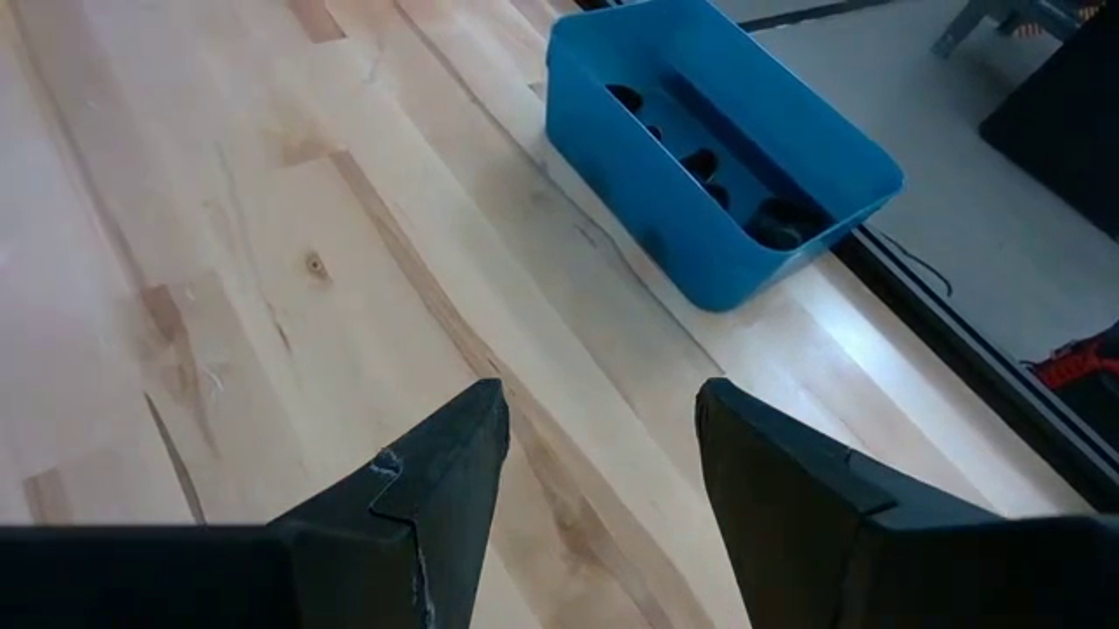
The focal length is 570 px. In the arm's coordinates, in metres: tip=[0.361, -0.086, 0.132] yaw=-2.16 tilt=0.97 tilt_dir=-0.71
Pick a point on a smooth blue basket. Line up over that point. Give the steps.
Smooth blue basket: pixel (728, 114)
Where the gripper would land: (522, 555)
Gap right in the picture ~ 0.127 m
Gap up in the picture ~ 0.276 m
Picture right, in the arm's axes = (cos(yaw), sin(yaw)) = (cos(-2.16), sin(-2.16)) = (-0.556, -0.831)
Picture up, in the arm's axes = (-sin(yaw), cos(yaw)) = (0.831, -0.556)
Move = gap right * picture right + gap up * picture up = 0.127 * (-0.556, -0.831) + 0.276 * (0.831, -0.556) = (0.159, -0.259) m
Goal = tip + move = (0.361, -0.086) + (0.159, -0.259) = (0.520, -0.345) m
Length of the move = sqrt(0.159**2 + (-0.259)**2) = 0.304 m
Already lined up (within 0.02 m)? 0.304 >= 0.02, so no
